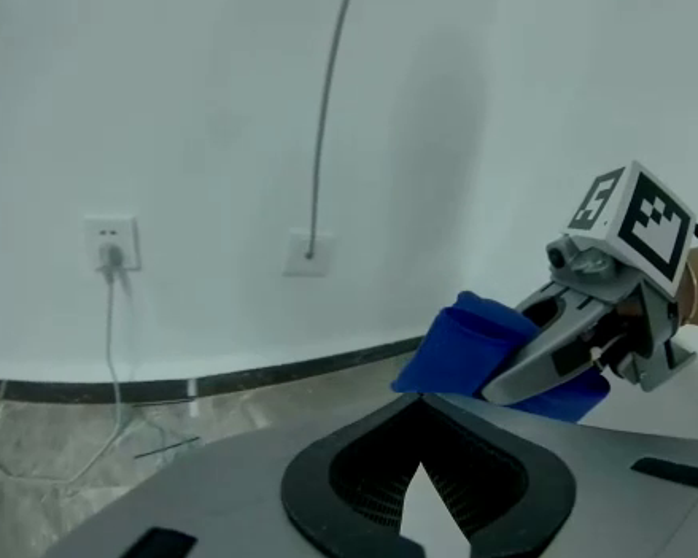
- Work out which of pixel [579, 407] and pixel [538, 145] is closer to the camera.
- Looks like pixel [579, 407].
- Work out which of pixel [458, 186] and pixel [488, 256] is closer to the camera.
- Looks like pixel [458, 186].
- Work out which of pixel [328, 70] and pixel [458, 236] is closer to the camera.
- Looks like pixel [328, 70].
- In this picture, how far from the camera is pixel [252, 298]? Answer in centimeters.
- That's 49.0 centimetres.
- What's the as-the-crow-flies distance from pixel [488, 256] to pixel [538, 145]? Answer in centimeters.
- Straight line: 40.0 centimetres.
